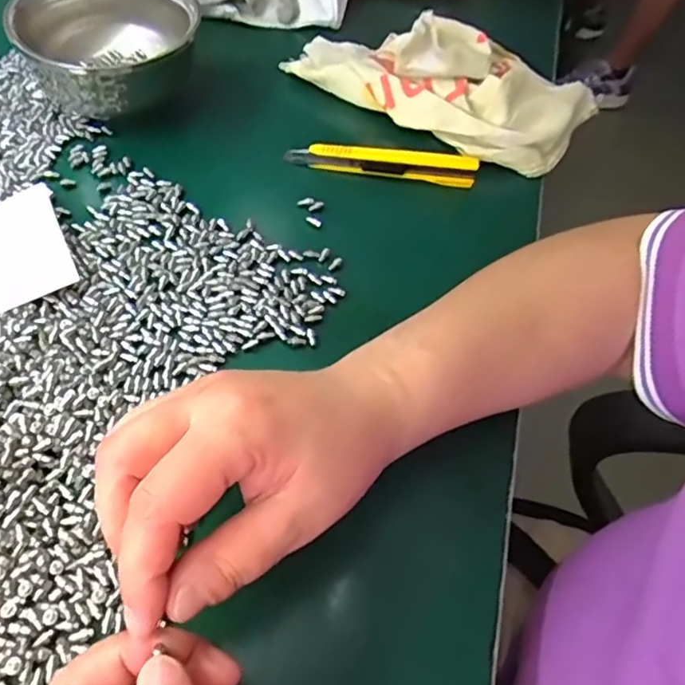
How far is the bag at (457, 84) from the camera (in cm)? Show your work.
Endpoints: (318, 35), (567, 148)
Actual span ≈ 20.3 cm
Span in pixels = √((567 - 318)² + (148 - 35)²) = 273 px
Focal length ≈ 590 px
Depth = focal length · actual span / span in pixels = 590 · 20.3 / 273 = 43.9 cm
